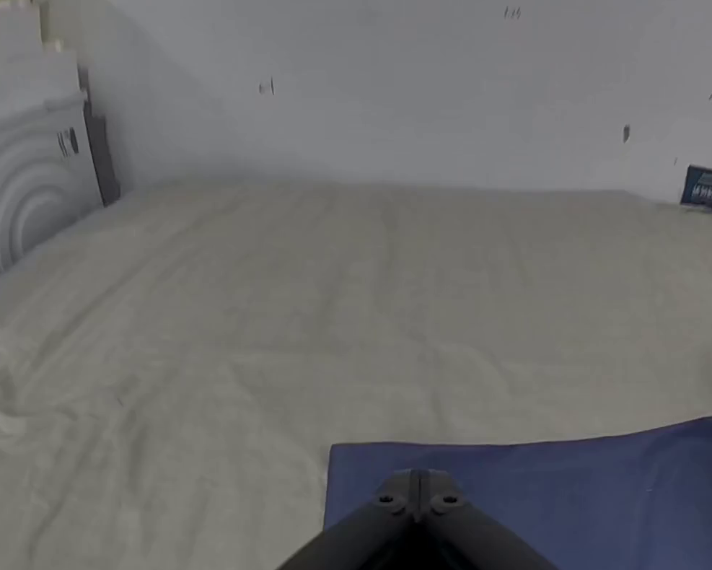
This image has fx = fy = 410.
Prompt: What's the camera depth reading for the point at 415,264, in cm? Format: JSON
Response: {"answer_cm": 61.4}

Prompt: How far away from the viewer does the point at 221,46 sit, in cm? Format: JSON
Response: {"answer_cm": 98.4}

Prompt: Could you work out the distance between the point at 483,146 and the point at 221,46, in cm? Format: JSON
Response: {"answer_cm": 77.3}

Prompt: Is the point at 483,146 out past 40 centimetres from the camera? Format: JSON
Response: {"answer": true}

